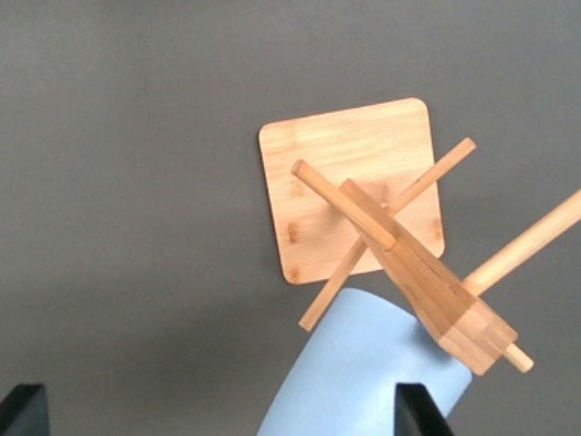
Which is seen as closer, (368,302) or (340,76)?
(368,302)

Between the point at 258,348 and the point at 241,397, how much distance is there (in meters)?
0.057

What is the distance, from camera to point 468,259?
24.03 inches

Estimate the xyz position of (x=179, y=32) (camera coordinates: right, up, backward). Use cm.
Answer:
(-10.5, 17.4, -54.1)

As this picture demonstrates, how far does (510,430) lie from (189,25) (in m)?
0.535

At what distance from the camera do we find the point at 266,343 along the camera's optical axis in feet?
2.009

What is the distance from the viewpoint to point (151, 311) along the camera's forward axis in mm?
596

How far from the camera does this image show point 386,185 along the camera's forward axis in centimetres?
57.5

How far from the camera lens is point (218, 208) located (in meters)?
0.578

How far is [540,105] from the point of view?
1.909 feet

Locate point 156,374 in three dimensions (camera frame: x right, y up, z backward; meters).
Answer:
(-0.140, -0.162, -0.611)

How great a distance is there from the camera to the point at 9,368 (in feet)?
1.960

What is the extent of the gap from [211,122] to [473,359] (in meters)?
0.373

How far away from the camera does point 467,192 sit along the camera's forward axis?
0.595m

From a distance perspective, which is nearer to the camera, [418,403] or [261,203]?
[418,403]

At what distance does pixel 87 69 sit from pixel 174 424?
14.77 inches

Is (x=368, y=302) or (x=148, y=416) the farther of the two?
(x=148, y=416)

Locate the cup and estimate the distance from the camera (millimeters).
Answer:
(354, 430), 267 millimeters
